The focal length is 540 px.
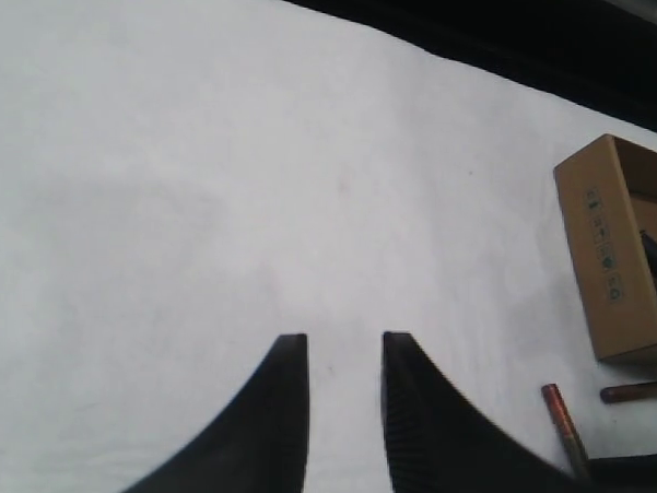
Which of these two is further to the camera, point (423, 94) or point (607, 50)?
point (607, 50)

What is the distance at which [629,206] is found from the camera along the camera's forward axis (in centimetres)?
34.9

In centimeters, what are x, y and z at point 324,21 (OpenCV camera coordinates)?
(-0.3, -15.8, 37.3)

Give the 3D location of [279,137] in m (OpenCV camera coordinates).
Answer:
(-0.029, -0.065, 0.320)

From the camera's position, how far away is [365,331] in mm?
293

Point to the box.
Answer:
[621,255]

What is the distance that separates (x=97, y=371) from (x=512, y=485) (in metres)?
0.208

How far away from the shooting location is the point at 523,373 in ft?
1.066

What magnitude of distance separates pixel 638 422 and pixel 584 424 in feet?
0.156

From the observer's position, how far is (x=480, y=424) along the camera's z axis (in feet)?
0.262

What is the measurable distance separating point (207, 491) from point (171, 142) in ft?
0.820

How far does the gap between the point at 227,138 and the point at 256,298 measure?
0.312 feet

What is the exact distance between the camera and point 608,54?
497 mm

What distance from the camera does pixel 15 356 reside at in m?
0.223

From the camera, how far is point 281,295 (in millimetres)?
281

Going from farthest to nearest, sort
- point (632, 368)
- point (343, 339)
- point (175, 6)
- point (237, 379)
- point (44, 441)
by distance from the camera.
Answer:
point (632, 368) → point (175, 6) → point (343, 339) → point (237, 379) → point (44, 441)

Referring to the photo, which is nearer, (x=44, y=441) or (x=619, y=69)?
(x=44, y=441)

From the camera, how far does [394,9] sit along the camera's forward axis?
433mm
